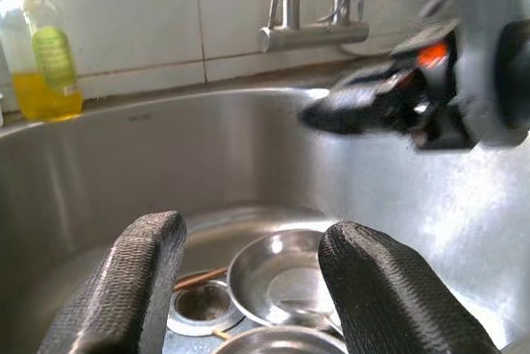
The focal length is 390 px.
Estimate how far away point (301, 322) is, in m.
0.41
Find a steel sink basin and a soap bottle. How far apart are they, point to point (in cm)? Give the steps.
Steel sink basin: at (22, 207), depth ≈ 41.6 cm
Soap bottle: at (28, 21), depth ≈ 41.7 cm
Offset across the image ≈ 19.9 cm
Depth offset = 41.7 − 41.6 = 0.1 cm
Total distance = √(offset across the image² + depth offset²) = √(19.9² + 0.1²) = 19.9 cm
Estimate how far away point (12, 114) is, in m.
0.46
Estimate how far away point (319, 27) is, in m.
0.51
